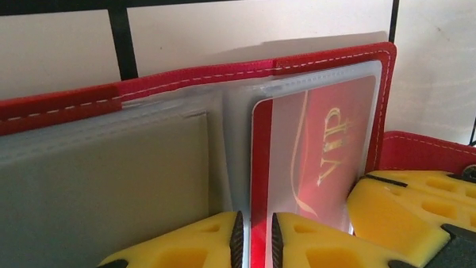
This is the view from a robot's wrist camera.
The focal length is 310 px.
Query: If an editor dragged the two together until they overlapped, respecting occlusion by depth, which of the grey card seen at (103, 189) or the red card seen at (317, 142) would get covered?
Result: the red card
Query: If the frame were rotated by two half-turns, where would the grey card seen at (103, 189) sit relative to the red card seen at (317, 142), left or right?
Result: left
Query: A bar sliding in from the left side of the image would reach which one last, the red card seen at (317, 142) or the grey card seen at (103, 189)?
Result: the red card
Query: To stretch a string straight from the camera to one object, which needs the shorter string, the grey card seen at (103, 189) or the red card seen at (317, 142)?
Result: the grey card
